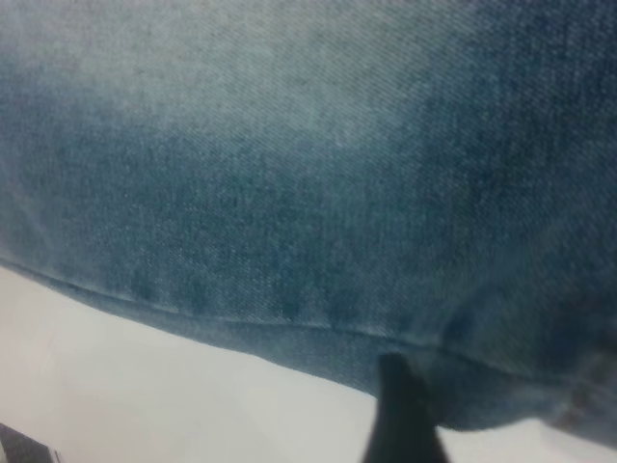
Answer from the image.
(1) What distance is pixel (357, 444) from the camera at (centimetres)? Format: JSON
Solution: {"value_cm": 21.9}
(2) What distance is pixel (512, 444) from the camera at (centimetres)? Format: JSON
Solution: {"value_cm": 18.4}
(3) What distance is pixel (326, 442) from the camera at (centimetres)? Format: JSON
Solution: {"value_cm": 22.7}
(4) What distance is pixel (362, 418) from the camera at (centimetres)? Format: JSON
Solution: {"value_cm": 21.4}
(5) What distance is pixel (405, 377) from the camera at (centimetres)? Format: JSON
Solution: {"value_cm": 11.0}
